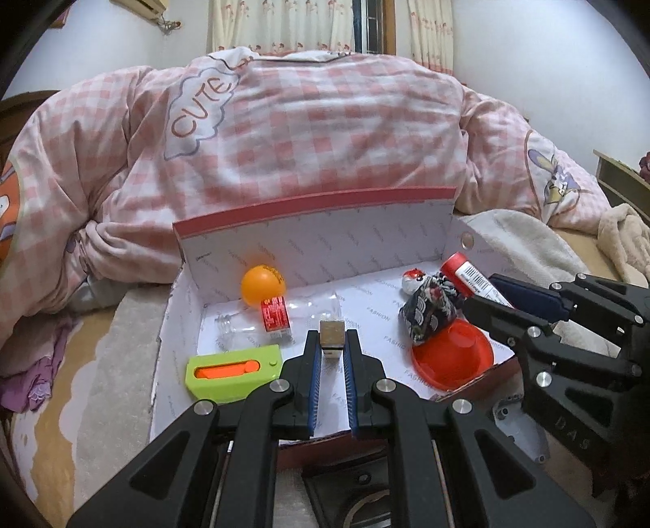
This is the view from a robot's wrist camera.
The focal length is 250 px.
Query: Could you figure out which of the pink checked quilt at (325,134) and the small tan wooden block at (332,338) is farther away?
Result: the pink checked quilt
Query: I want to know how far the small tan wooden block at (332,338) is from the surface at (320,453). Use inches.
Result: 2.3 in
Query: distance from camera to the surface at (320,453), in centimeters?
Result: 9.6 cm
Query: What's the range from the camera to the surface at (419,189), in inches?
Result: 8.6 in
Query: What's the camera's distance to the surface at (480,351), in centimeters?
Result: 15.7 cm
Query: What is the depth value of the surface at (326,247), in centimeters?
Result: 22.8 cm
